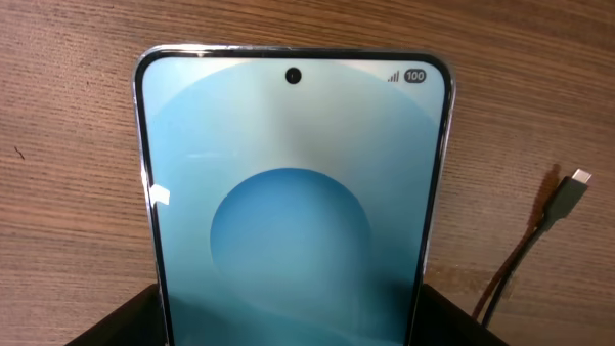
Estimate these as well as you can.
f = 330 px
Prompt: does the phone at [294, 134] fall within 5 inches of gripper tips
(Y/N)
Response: Y

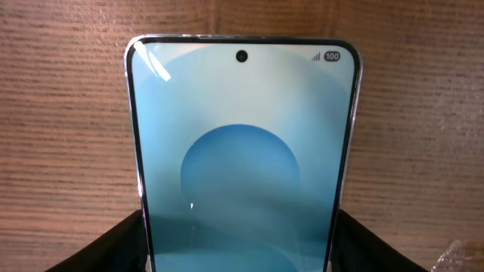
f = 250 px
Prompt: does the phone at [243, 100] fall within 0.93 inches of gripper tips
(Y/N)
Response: N

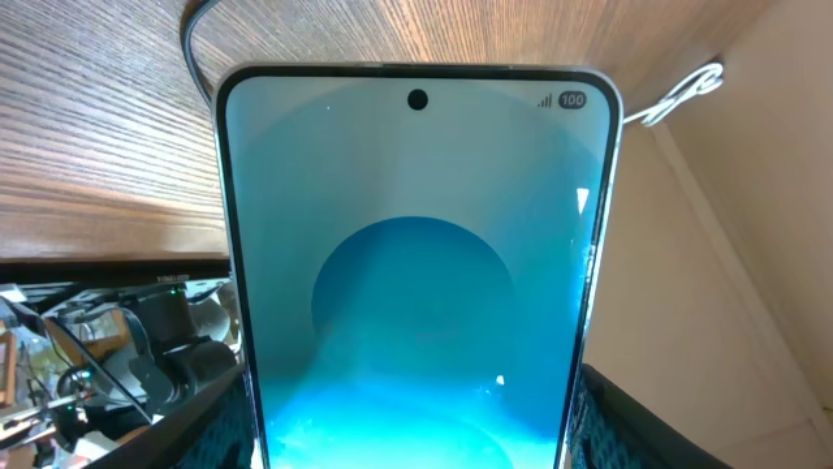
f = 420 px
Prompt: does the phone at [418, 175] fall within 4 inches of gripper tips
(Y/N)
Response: Y

